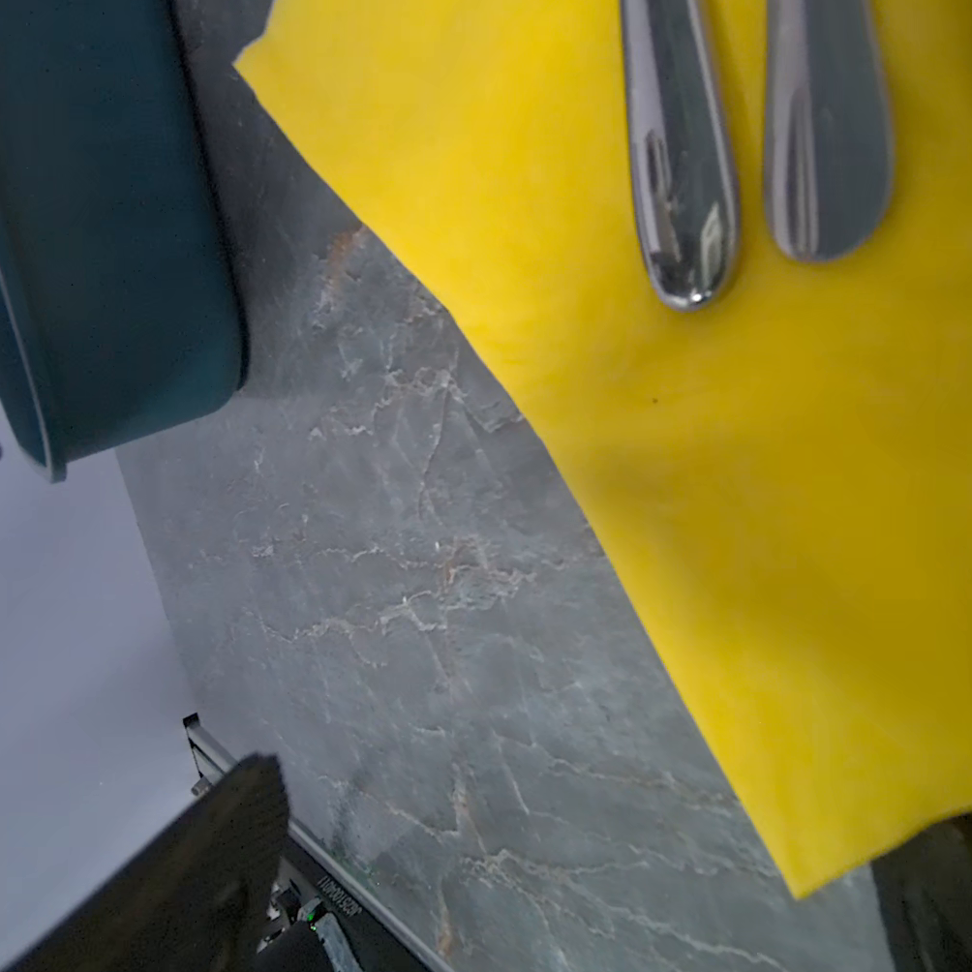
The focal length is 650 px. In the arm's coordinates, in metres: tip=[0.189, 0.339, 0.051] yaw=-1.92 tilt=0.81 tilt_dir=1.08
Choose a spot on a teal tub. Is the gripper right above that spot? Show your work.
Teal tub: at (67, 157)
Where the gripper would land: (682, 683)
Offset right in the picture ≈ -0.203 m
Offset up in the picture ≈ 0.078 m
Picture right, in the arm's axes = (cos(yaw), sin(yaw)) = (cos(-1.92), sin(-1.92)) = (-0.342, -0.940)
Picture up, in the arm's axes = (-sin(yaw), cos(yaw)) = (0.940, -0.342)
Move = offset right × picture right + offset up × picture up = -0.203 × (-0.342, -0.940) + 0.078 × (0.940, -0.342) = (0.143, 0.164) m
Goal = tip + move = (0.189, 0.339) + (0.143, 0.164) = (0.332, 0.503) m
Distance to move = √(0.143² + 0.164²) = 0.218 m
Lined up (within 0.02 m)? 0.218 ≥ 0.02, so no
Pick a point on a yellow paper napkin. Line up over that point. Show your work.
Yellow paper napkin: at (943, 459)
Where the gripper would land: (682, 683)
Offset right in the picture ≈ 0.031 m
Offset up in the picture ≈ 0.047 m
Picture right, in the arm's axes = (cos(yaw), sin(yaw)) = (cos(-1.92), sin(-1.92)) = (-0.342, -0.940)
Picture up, in the arm's axes = (-sin(yaw), cos(yaw)) = (0.940, -0.342)
Move = offset right × picture right + offset up × picture up = 0.031 × (-0.342, -0.940) + 0.047 × (0.940, -0.342) = (0.034, -0.045) m
Goal = tip + move = (0.189, 0.339) + (0.034, -0.045) = (0.223, 0.294) m
Distance to move = √(0.034² + (-0.045)²) = 0.056 m
Already lined up (within 0.02 m)? 0.056 ≥ 0.02, so no
